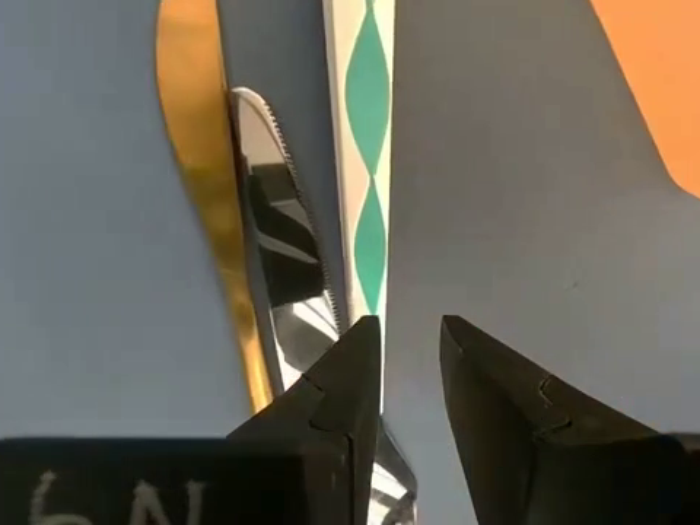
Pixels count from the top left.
- How far off is the spot at pixel (690, 197) from whoever took this picture in centimetres? Leave out the unit.
= 13.1
- Guess how far the spot at pixel (60, 174) is from the lens. Answer in centimetres. Leave out the unit.
= 11.8
- In the actual world, the spot at pixel (60, 174) is how far from the spot at pixel (690, 197) in centimetres? Leave out the unit.
= 17.0
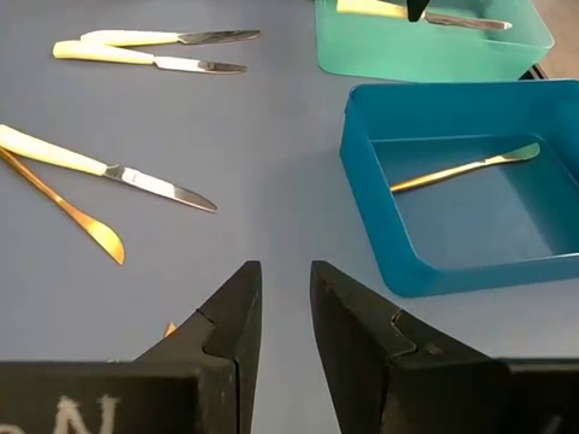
- How far off is the spot at pixel (473, 275) from whoever took this picture in centimetres? Leave out the unit.
= 29.2
- Guess how far the spot at pixel (298, 256) is from the lens. Answer in centimetres. Leave out the unit.
= 32.6
- In the actual world, the spot at pixel (218, 256) is how far from the spot at pixel (175, 82) in centimetres? Leave out the unit.
= 21.8
